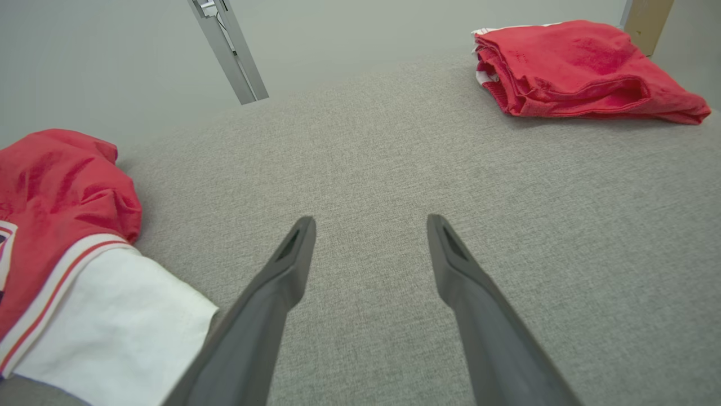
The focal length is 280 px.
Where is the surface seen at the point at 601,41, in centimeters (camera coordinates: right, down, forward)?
(22.7, -15.0, 24.5)

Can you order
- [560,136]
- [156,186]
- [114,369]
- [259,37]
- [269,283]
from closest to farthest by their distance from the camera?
1. [269,283]
2. [114,369]
3. [560,136]
4. [156,186]
5. [259,37]

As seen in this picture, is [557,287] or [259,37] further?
[259,37]

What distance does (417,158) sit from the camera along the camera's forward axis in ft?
0.748

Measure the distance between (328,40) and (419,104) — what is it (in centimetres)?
47.5

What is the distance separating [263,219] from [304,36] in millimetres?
587

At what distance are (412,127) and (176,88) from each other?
676 millimetres

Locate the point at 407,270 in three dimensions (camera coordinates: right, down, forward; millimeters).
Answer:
(29, 41, 165)

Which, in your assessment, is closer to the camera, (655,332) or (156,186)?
(655,332)

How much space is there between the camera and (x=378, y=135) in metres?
0.261

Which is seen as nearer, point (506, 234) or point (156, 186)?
point (506, 234)

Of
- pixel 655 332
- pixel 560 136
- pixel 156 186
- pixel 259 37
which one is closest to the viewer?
pixel 655 332

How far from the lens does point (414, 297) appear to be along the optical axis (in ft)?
0.509

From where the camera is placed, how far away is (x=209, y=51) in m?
0.628

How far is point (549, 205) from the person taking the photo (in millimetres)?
177

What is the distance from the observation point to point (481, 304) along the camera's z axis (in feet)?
0.228

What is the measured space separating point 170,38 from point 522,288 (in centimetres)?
79.2

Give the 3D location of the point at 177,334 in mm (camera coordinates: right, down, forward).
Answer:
(-100, 73, 151)

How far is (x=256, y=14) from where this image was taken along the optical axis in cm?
59.5

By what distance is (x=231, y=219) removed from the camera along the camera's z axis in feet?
0.712

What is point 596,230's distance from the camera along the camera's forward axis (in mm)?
161

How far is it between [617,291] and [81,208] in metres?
0.347

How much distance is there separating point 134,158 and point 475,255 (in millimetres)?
400
